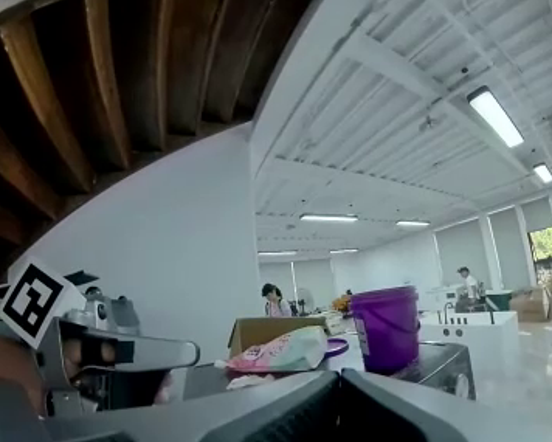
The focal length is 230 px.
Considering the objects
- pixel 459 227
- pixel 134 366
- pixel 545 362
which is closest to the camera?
pixel 134 366

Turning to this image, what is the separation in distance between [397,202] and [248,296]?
3411mm

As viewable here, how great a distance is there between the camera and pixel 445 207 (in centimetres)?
391.3

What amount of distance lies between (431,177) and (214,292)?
3.56 meters

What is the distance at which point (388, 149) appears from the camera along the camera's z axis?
2637 millimetres

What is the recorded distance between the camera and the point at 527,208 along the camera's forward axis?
303.5cm

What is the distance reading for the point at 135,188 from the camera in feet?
5.32

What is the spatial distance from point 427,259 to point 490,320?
240.2 centimetres

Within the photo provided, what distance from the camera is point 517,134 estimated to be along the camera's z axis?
1.49 meters

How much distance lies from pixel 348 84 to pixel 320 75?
493 millimetres

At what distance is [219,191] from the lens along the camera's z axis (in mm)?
1859

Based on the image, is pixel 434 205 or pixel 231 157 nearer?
pixel 231 157

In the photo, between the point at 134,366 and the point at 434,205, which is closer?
the point at 134,366

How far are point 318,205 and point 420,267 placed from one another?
100.10 inches

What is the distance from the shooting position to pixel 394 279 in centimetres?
451.9

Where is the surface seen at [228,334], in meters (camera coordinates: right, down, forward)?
(-0.359, 0.770, 1.556)

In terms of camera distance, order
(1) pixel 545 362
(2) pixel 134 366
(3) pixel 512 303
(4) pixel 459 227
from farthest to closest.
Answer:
(4) pixel 459 227 → (3) pixel 512 303 → (1) pixel 545 362 → (2) pixel 134 366

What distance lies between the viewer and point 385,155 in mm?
2762

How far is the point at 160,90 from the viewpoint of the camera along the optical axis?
1.19 metres

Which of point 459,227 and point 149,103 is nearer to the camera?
point 149,103

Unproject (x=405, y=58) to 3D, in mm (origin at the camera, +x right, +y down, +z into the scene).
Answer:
(878, -1283, 1456)

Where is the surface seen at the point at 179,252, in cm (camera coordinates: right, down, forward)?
(-66.9, 19.7, 162.8)

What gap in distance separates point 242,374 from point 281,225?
3849mm
